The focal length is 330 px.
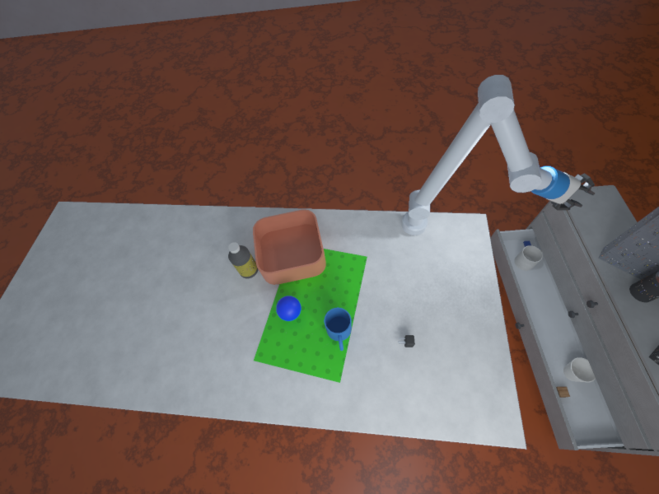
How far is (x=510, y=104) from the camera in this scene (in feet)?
2.163

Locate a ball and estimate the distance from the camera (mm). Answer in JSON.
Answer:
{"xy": [288, 308], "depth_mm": 949}

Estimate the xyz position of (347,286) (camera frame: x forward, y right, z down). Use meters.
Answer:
(1.045, 0.056, 0.127)

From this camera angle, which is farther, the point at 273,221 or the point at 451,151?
the point at 273,221

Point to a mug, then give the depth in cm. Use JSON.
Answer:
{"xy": [338, 324], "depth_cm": 98.4}

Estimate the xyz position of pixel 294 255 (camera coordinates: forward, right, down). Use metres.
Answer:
(1.110, -0.118, 0.029)

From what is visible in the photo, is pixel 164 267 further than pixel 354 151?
No

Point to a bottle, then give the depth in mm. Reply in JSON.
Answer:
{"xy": [242, 260], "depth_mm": 989}

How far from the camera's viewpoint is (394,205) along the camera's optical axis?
6.722 feet

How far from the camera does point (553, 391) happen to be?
3.890 feet

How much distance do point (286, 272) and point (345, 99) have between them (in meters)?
2.011

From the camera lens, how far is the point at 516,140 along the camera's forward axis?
28.23 inches

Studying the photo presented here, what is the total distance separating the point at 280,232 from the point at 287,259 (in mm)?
113

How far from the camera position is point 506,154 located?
75.0 cm

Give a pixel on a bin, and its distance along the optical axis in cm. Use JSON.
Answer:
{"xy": [288, 247], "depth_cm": 112.8}

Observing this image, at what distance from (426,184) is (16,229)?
263.8 cm

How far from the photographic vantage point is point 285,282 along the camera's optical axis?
1.067 m

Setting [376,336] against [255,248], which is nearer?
[376,336]

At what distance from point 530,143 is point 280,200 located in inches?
67.71

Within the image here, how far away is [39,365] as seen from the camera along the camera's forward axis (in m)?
0.993

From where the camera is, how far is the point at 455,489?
1.342 meters
